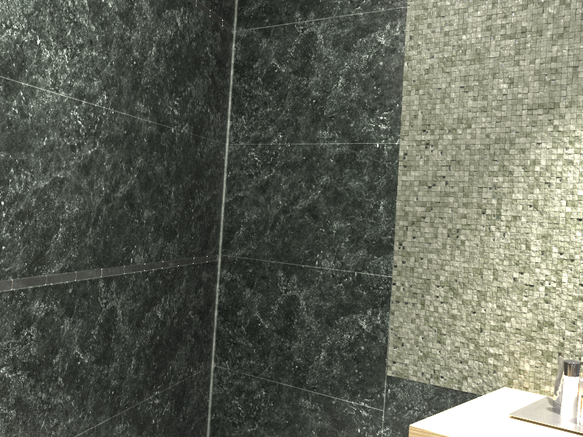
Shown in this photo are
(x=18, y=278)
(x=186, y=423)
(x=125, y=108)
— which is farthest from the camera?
(x=186, y=423)

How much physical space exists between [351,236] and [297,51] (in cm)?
91

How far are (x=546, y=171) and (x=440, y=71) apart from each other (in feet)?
1.99

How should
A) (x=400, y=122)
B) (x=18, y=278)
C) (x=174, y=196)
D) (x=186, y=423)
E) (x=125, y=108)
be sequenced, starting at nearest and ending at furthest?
(x=18, y=278), (x=125, y=108), (x=400, y=122), (x=174, y=196), (x=186, y=423)

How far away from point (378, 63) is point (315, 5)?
0.48 m

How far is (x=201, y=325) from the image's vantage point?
10.8 ft

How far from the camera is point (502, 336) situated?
2396 mm

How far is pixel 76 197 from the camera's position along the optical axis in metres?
2.28

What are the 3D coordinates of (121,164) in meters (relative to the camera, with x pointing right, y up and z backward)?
(-0.60, 0.19, -2.52)

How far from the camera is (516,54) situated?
2.39 metres

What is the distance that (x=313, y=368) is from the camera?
301 cm

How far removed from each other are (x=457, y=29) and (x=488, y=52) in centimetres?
18

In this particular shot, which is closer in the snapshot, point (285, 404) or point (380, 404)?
point (380, 404)

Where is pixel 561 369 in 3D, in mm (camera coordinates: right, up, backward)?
(880, -496, -2117)

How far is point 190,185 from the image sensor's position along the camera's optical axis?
307 centimetres

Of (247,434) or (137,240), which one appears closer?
(137,240)

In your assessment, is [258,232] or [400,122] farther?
[258,232]

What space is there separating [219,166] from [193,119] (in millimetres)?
373

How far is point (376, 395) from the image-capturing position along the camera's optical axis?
9.10 feet

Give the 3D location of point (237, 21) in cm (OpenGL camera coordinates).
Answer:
(-26, 98, -342)

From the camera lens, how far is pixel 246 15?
3380 millimetres

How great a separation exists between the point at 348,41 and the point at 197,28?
0.66 metres

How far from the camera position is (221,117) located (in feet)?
11.0
